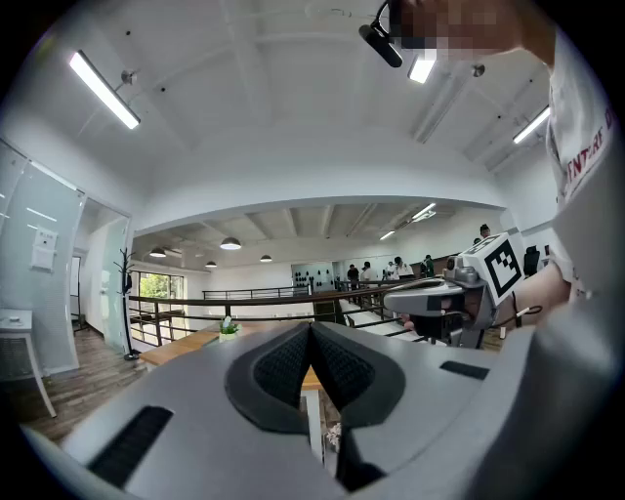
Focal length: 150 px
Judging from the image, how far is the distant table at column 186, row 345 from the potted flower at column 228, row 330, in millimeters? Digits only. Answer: 319
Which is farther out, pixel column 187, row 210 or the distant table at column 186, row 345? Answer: pixel column 187, row 210
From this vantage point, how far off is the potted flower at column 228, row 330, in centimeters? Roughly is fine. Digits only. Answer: 81
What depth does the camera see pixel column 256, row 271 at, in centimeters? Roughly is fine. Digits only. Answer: 687
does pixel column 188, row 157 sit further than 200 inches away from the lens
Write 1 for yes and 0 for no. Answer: 0
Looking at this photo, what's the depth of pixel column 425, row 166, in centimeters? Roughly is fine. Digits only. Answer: 192
